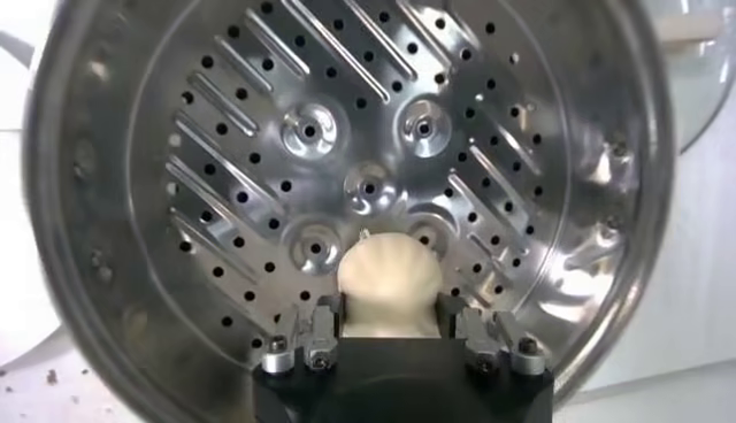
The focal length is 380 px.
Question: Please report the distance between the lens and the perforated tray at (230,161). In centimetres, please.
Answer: 22.1

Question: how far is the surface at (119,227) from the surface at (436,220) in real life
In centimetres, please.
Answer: 18.3

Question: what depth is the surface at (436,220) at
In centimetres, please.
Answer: 25.1

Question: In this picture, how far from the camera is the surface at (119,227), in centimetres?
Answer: 19.3

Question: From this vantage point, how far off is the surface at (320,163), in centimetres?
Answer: 23.1

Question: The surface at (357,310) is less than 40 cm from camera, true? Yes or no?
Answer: yes

